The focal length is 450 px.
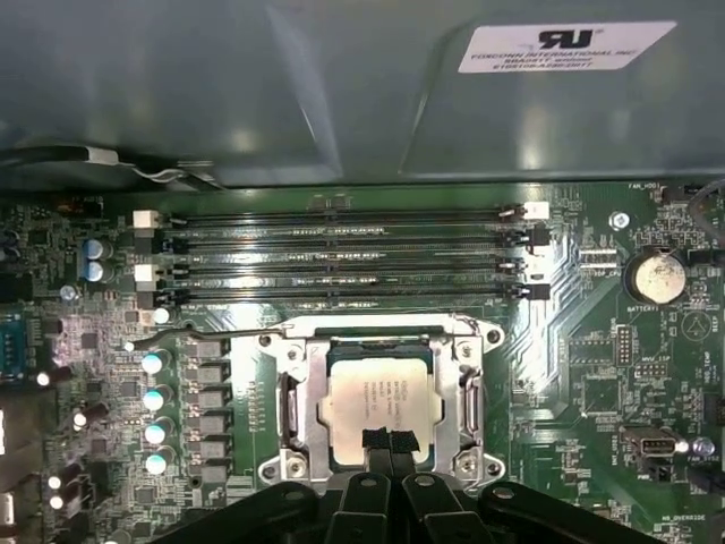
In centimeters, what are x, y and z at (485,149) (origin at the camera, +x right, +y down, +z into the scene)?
(3.9, -4.1, 14.2)

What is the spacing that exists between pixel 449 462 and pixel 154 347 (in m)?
0.133

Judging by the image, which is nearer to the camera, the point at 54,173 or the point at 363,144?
the point at 363,144

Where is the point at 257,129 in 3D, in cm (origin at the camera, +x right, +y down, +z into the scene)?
(-3.0, -4.2, 12.8)

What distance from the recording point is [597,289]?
0.613ft

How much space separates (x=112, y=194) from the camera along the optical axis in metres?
0.189

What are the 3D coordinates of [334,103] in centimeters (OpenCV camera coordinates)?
(-0.6, -3.9, 10.0)

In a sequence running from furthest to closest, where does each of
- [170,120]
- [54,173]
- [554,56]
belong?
[54,173] → [170,120] → [554,56]

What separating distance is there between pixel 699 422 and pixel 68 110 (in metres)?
0.251

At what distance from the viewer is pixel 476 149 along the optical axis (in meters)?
0.142

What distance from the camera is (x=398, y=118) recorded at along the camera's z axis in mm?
111

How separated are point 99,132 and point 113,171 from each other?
4.0cm

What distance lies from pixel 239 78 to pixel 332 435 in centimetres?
14.0

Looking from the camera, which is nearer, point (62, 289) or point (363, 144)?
point (363, 144)

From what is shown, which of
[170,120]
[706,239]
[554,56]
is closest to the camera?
[554,56]

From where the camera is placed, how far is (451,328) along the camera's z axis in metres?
0.186

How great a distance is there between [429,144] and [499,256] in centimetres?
6.7

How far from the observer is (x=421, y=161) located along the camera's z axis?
157 mm

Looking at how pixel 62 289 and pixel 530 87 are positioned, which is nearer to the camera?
pixel 530 87

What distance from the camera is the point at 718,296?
18.6 cm

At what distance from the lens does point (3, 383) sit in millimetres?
185

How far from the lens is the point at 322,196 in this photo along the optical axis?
0.186 metres
